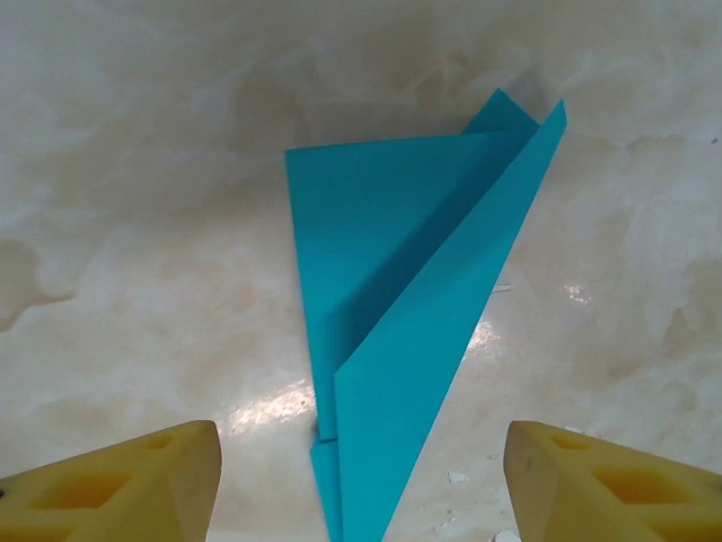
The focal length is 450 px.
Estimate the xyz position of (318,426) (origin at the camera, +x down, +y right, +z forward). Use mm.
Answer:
(56, -16, 166)

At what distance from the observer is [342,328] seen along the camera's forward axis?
5.94 inches

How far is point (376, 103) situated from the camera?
0.133 meters

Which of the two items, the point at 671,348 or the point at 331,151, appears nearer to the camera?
the point at 331,151

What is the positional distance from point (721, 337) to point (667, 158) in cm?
7.3

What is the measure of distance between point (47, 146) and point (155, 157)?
0.032m

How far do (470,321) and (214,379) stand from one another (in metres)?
0.092

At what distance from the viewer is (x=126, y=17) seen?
0.404 feet

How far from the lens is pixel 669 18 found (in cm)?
13.0

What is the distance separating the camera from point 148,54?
0.126 meters

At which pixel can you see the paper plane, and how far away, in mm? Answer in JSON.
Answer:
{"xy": [406, 316], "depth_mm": 138}

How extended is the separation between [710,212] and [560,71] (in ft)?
0.238

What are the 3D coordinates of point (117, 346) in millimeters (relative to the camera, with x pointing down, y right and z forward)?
(24, -84, 152)

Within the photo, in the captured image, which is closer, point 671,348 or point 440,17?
point 440,17

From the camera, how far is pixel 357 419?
0.478 ft

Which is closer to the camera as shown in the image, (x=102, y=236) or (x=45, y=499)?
(x=45, y=499)

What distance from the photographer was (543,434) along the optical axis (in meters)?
0.082

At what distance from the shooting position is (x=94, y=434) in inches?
6.37
